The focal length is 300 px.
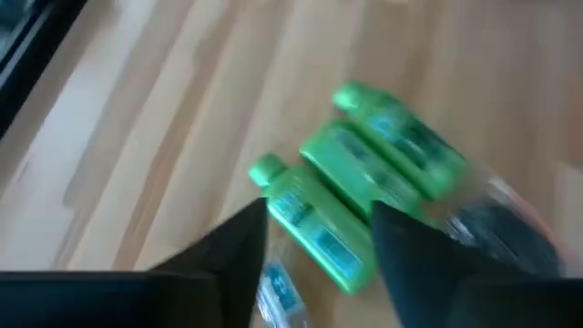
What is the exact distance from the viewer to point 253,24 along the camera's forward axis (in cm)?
25.5

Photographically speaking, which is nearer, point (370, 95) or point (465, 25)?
point (370, 95)

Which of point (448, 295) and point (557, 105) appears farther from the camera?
point (557, 105)

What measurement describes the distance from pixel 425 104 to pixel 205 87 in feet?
0.572

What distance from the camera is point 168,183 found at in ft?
0.699

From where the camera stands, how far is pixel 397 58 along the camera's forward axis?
9.49 inches

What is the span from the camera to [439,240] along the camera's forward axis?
72mm

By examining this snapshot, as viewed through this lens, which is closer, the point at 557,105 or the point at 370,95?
the point at 370,95

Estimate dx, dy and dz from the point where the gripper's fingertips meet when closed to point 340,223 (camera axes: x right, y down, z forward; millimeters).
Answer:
(17, 14, 64)

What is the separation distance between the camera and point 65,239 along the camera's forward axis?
202 millimetres

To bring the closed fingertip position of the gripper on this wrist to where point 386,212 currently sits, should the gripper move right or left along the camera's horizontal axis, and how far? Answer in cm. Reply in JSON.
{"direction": "right", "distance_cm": 1.9}

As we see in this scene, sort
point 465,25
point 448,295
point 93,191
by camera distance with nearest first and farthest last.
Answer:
1. point 448,295
2. point 93,191
3. point 465,25

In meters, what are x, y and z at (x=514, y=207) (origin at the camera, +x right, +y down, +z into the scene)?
(0.152, 0.028, 0.201)

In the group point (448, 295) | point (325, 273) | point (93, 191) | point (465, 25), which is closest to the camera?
point (448, 295)

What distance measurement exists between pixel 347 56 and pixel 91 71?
0.214m

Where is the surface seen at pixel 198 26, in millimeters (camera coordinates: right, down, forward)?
(-83, -122, 256)

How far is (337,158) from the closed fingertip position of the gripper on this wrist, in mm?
83

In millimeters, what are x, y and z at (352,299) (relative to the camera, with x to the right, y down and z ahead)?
(37, 84, 187)

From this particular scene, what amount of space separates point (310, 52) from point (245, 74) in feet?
0.186

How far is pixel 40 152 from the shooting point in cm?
22.2

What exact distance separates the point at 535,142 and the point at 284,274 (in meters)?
0.206

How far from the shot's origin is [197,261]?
0.061m

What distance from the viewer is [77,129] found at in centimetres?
22.8

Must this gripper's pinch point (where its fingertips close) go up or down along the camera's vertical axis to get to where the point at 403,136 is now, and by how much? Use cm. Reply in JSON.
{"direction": "up", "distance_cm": 3.9}

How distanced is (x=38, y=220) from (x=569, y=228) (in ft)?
1.202

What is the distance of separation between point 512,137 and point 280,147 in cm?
17.3

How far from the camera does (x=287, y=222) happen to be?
0.579 ft
